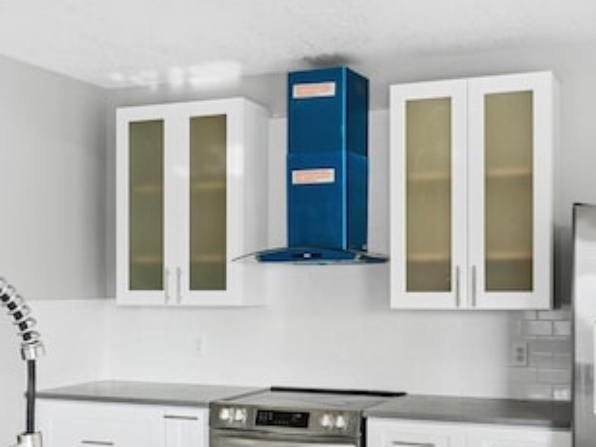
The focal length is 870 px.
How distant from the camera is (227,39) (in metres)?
4.29

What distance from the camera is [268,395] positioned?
4.46 meters

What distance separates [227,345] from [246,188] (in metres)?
0.92

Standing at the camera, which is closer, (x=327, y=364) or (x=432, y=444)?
(x=432, y=444)

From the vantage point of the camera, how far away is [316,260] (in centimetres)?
442

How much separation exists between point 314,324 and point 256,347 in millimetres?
381

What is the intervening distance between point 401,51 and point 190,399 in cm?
203

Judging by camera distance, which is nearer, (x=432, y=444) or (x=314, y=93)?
(x=432, y=444)

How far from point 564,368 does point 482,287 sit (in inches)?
22.4

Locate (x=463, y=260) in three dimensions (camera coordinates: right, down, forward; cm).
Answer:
(78, 17, 409)

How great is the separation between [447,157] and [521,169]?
1.21 feet

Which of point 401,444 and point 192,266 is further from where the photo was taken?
point 192,266

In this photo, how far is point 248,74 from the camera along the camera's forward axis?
496 centimetres

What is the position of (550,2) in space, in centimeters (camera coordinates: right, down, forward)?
(105, -91, 362)

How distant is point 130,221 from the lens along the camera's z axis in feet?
16.4

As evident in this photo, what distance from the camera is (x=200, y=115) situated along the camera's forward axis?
482 cm

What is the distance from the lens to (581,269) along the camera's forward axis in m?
3.35

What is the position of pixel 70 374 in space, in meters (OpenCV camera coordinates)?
(-1.27, 0.85, 5.01)

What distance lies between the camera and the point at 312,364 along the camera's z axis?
4727mm

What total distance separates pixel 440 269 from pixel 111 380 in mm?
2205

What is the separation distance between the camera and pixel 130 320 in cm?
528
